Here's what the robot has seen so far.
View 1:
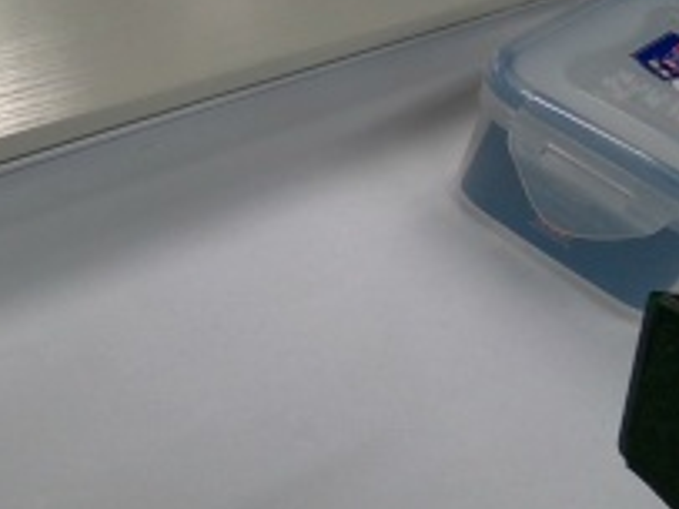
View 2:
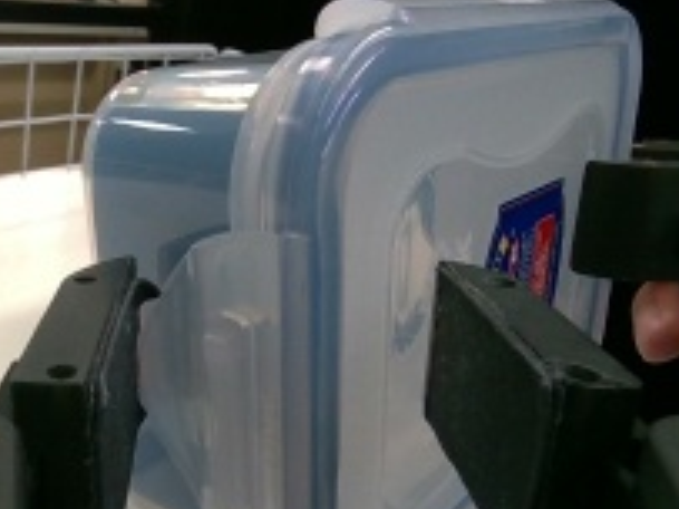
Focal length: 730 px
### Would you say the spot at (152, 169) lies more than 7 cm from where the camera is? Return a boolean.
true

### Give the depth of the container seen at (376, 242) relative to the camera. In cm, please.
10.5 cm

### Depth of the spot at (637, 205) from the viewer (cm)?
14.6 cm

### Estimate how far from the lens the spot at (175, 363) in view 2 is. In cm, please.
11.8 cm

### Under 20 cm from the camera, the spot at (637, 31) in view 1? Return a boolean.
false

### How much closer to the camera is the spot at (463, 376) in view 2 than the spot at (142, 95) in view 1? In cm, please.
16.0 cm

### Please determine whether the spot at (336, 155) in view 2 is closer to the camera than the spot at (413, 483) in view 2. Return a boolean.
true

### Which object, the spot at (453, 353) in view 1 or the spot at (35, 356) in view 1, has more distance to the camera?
the spot at (453, 353) in view 1

